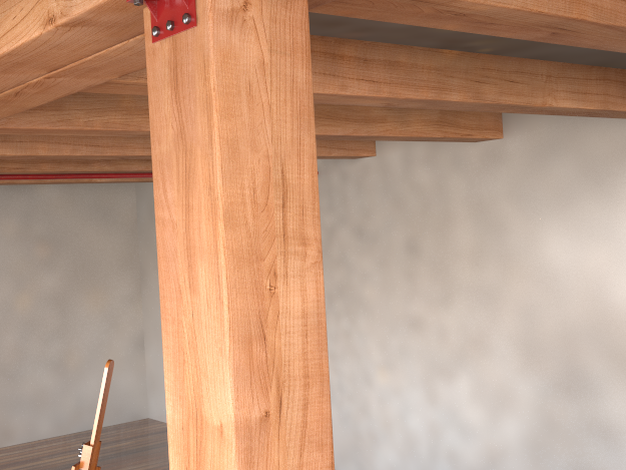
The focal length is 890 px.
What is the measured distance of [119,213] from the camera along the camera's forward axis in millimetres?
11830

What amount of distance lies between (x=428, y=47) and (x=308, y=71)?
2583mm

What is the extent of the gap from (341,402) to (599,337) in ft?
10.0

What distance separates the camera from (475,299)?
7.62m

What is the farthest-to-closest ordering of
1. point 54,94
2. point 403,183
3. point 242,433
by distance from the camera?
point 403,183, point 54,94, point 242,433

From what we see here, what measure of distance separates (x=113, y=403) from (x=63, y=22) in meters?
10.0

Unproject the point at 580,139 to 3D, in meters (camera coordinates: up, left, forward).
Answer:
(0.71, -2.00, 6.78)

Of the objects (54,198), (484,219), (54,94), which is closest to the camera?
(54,94)

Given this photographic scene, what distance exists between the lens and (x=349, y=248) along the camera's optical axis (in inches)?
346

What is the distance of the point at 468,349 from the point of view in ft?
25.3

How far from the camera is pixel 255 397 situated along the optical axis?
6.55 ft

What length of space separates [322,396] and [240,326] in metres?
0.30

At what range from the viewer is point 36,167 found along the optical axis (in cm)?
775

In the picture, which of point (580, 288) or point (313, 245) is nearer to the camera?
point (313, 245)

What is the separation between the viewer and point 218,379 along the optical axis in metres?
1.99

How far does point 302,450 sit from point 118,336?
10.1 metres

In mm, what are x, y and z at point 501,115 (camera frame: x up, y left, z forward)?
(968, -1522, 7288)

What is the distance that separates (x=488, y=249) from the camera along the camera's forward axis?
748 cm

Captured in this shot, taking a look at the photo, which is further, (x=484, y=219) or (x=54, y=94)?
(x=484, y=219)

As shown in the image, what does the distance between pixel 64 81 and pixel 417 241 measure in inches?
210

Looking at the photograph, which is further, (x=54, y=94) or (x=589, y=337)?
(x=589, y=337)

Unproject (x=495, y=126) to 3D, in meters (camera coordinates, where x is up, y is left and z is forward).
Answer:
(0.87, -1.46, 7.24)

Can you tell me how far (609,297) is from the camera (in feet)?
21.9
